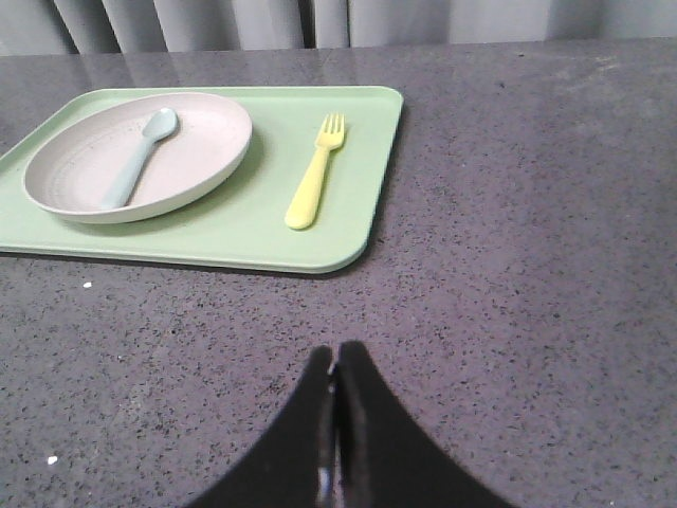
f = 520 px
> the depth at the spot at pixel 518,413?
26.5 cm
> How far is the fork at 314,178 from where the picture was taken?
42.6 cm
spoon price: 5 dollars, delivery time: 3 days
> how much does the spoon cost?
the spoon costs 5 dollars.
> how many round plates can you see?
just one
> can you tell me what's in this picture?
a green tray on a dark speckled counter holds a yellow fork and a pale pink plate with a light blue spoon on it, and the dark tip of a gripper shows at the bottom.
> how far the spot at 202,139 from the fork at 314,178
14.5 cm
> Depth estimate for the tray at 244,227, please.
40.2 cm
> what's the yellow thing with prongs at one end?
a fork
